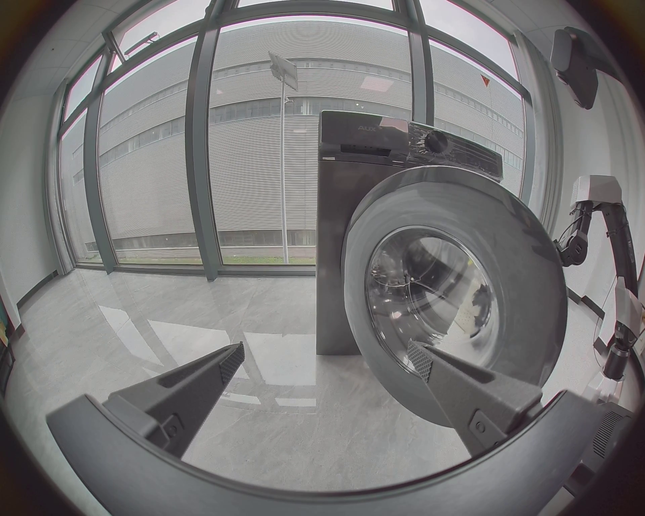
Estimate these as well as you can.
[request] In the actual world, pixel <308, 219> is how far from pixel <360, 140>?
[reply] 86.8 cm
[request] What distance separates pixel <360, 140> from the camera?
[reply] 34.7 cm
[request] Give me the range from the camera to pixel <170, 266>.
[reply] 125.3 cm
[request] Would you say pixel <167, 255> is behind pixel <328, 106>, depth-wise, from the camera's view? Return a boolean.
[reply] true
[request] Checking: how far is pixel <308, 219> from my camera right now?
[reply] 119.6 cm
[request] Need depth of pixel <196, 288> from the camera.
[reply] 108.0 cm
